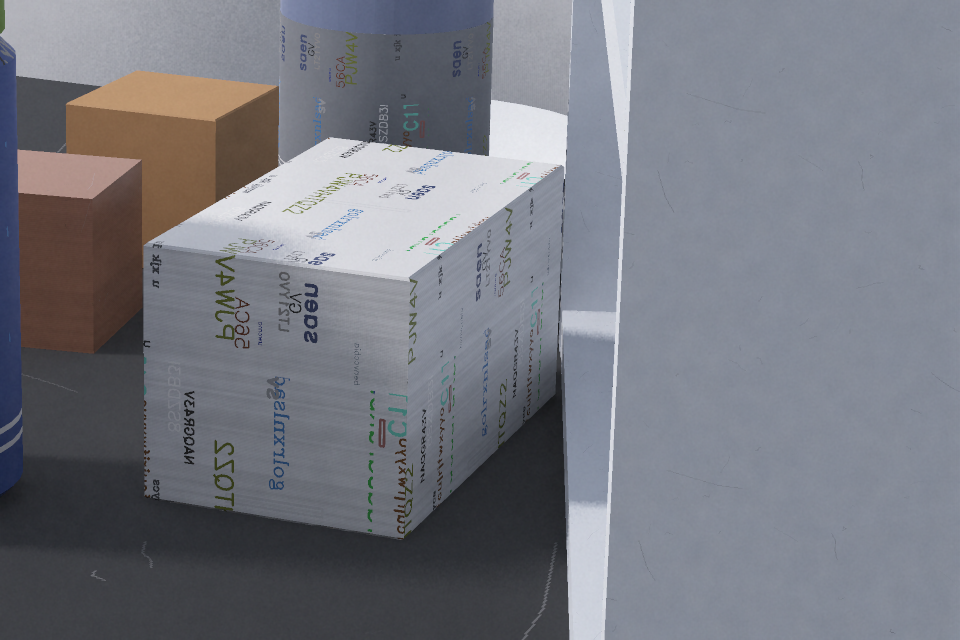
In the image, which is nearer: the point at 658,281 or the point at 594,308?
the point at 658,281

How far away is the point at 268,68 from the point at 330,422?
96.85 inches

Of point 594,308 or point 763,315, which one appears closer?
point 763,315

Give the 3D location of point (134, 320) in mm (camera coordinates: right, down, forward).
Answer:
(-110, 0, 937)

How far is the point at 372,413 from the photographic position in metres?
0.758

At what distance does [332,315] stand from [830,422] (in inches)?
11.69

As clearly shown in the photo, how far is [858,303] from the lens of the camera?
46.7 cm

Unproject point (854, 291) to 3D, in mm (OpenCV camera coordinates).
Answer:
(60, -5, 466)

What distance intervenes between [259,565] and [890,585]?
0.294 metres

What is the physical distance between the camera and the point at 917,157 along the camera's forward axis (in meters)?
0.459

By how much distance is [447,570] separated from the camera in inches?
29.44

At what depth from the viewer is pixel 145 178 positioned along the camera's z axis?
3.219 feet

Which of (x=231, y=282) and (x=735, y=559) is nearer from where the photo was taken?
(x=735, y=559)

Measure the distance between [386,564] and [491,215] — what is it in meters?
0.108

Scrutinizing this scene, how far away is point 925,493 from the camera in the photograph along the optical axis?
47.6 centimetres

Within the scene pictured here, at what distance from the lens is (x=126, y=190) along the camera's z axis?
92.2 cm

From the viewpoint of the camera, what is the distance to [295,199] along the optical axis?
2.664ft

